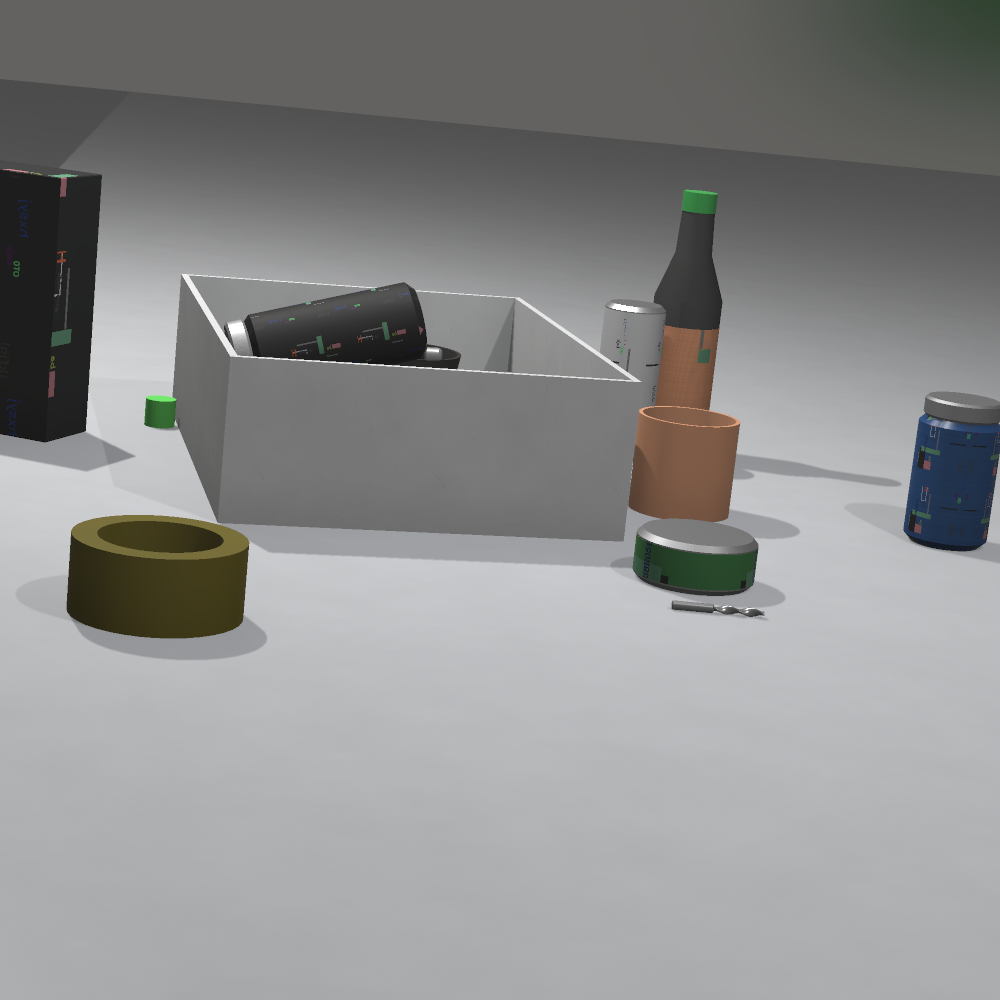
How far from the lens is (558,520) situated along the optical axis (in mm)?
1723

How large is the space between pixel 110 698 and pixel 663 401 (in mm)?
890

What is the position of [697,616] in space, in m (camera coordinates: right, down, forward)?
(0.130, 0.077, 1.551)

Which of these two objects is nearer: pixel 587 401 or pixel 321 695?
pixel 321 695

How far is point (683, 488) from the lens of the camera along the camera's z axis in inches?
71.52

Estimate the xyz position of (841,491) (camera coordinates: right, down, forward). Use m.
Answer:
(0.290, -0.007, 1.998)

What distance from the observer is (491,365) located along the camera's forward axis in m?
2.094

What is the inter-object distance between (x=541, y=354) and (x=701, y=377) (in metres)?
0.160

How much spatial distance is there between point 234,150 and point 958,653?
3359 mm

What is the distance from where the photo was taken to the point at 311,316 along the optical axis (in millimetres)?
1816

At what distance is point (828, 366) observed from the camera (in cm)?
268.1

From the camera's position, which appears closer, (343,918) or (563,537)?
(343,918)

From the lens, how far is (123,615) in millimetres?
1377

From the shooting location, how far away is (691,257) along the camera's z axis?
2040 millimetres

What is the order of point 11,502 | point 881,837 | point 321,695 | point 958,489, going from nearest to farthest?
point 881,837 < point 321,695 < point 11,502 < point 958,489

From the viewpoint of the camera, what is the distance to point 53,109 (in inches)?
206.65

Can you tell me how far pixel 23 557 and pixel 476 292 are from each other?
152.4 centimetres
